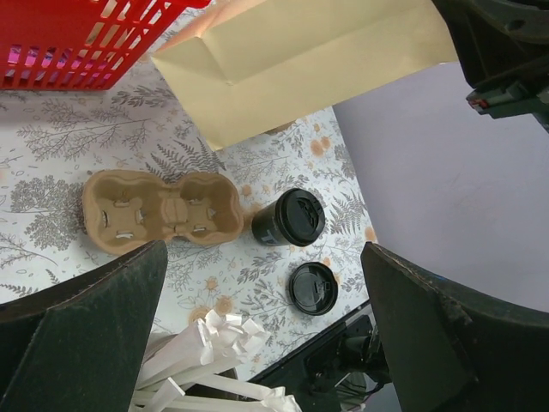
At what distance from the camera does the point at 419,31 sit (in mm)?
275

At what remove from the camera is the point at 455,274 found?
74.0 cm

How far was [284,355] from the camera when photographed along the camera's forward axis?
1.793 feet

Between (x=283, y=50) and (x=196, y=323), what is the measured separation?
0.778ft

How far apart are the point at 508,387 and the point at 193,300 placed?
0.45 m

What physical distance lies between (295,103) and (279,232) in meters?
0.22

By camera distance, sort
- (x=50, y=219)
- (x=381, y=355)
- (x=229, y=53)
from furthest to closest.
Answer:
(x=381, y=355) → (x=50, y=219) → (x=229, y=53)

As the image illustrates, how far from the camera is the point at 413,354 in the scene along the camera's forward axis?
98 millimetres

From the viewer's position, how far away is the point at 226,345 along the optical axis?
24.5cm

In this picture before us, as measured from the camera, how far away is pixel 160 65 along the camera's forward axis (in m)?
0.32

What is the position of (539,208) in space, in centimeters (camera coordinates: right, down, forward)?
(50.0, -0.2, 61.1)

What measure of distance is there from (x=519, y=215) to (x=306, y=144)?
43.4 cm

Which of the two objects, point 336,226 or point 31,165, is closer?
point 31,165

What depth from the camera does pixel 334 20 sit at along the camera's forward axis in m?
0.28

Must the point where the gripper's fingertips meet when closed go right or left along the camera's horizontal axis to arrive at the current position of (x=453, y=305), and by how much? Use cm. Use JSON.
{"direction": "right", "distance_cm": 4.5}

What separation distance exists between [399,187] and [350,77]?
0.54 meters

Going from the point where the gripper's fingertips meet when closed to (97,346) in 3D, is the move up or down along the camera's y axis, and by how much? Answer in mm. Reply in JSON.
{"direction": "down", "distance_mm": 19}

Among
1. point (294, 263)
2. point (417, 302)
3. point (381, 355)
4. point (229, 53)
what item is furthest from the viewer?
point (294, 263)

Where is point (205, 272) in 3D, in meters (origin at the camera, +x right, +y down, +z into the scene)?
(-0.092, 0.093, 0.495)

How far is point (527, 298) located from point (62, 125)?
852mm

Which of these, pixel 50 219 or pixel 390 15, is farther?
pixel 50 219

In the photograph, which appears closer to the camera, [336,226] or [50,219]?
[50,219]

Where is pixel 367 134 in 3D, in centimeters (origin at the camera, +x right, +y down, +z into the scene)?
(24.3, -18.2, 81.8)

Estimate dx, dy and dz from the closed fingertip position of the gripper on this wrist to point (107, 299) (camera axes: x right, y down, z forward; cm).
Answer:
(-4.4, 0.8, -5.4)

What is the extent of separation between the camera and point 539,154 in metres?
0.60

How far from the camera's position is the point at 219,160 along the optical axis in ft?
1.85

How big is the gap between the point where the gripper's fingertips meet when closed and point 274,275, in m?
0.44
